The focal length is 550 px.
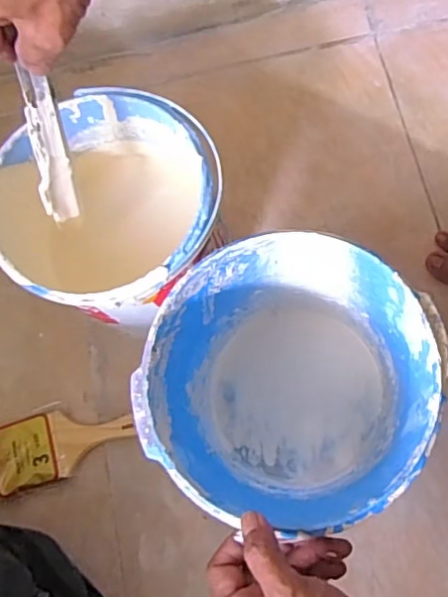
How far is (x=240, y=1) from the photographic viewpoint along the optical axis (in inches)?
25.70

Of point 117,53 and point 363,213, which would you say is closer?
point 363,213

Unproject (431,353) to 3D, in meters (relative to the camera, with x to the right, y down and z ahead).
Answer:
(0.151, 0.038, 0.377)

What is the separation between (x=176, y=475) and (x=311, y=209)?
34.4 cm

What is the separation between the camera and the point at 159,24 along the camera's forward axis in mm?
669

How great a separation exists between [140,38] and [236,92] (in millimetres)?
135

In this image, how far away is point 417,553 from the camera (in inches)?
20.40

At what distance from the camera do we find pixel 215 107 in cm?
66.3

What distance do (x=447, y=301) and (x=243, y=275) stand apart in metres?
0.247

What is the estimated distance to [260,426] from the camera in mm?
568

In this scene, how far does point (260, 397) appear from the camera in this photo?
57.7 cm

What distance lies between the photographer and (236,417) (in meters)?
0.574

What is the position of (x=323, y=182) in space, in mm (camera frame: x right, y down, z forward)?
(119, -134, 621)

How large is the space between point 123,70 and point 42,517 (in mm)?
504

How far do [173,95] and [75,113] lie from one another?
21.2cm

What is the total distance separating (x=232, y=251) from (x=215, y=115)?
12.00 inches

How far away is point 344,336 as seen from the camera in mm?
574

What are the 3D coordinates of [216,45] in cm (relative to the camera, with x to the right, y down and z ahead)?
(-0.3, -31.4, 68.1)

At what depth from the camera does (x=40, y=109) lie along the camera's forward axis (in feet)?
1.293
